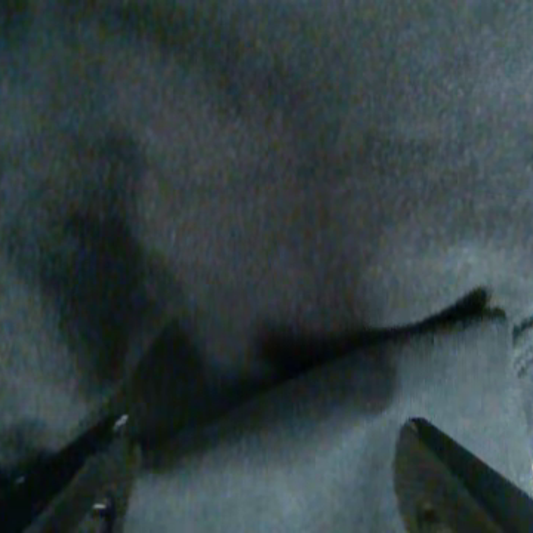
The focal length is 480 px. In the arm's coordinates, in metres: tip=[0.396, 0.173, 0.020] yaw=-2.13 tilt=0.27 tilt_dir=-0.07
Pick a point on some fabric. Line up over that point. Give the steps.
Fabric: pixel (147, 200)
Where the gripper would land: (267, 423)
Offset right in the picture ≈ -0.028 m
Offset up in the picture ≈ 0.046 m
Picture right, in the arm's axes = (cos(yaw), sin(yaw)) = (cos(-2.13), sin(-2.13)) = (-0.531, -0.848)
Picture up, in the arm's axes = (-sin(yaw), cos(yaw)) = (0.848, -0.531)
Move = offset right × picture right + offset up × picture up = -0.028 × (-0.531, -0.848) + 0.046 × (0.848, -0.531) = (0.054, -0.001) m
Goal = tip + move = (0.396, 0.173) + (0.054, -0.001) = (0.450, 0.172) m
Length of the move = √(0.054² + (-0.001)²) = 0.054 m
Lined up before the move (within 0.02 m)? 0.054 ≥ 0.02, so no
